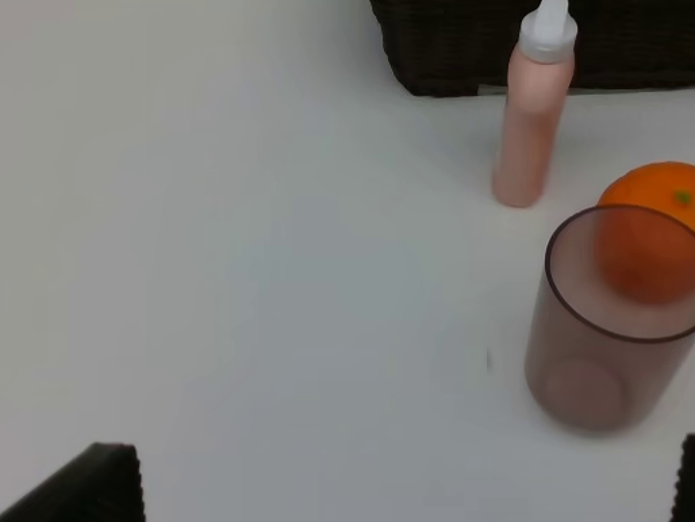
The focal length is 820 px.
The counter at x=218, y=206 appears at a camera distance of 49.0 centimeters.
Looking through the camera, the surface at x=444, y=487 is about 38.7 centimeters away.
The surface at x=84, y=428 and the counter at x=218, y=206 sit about 14.8 centimeters from each other.
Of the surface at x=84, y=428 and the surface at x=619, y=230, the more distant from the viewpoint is the surface at x=84, y=428.
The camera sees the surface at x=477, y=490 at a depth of 38.5 centimeters.
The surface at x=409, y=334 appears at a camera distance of 43.6 centimeters.
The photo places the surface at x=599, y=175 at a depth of 49.7 centimeters.
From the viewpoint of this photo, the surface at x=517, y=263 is 46.1 centimeters away.
